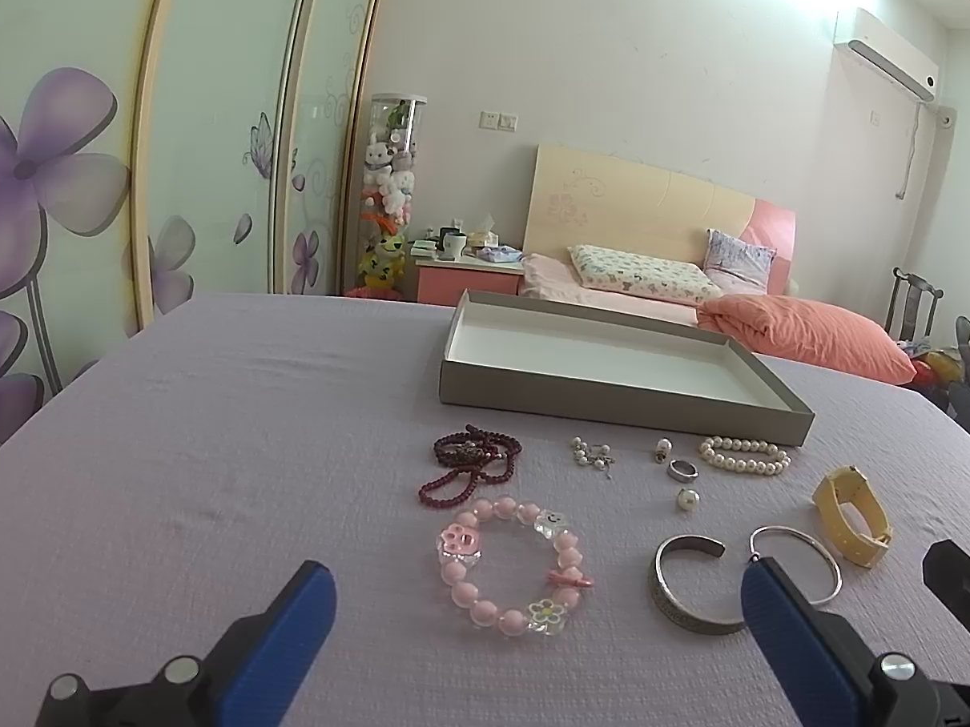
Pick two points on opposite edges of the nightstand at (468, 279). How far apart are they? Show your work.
Physical span ≈ 44.8 cm
Endpoints: (417, 282), (520, 278)
Apparent span = √((520 - 417)² + (282 - 278)²) = 103 px
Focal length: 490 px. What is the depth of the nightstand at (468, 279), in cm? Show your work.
Distance = focal length · physical span / apparent span = 490 · 44.8 / 103 = 213.1 cm
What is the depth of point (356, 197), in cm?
201.7
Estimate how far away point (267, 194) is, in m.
1.224
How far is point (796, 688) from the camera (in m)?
0.076
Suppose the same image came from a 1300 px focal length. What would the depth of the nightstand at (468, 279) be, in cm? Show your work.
Distance = focal length · physical span / apparent span = 1300 · 44.8 / 103 = 565.4 cm
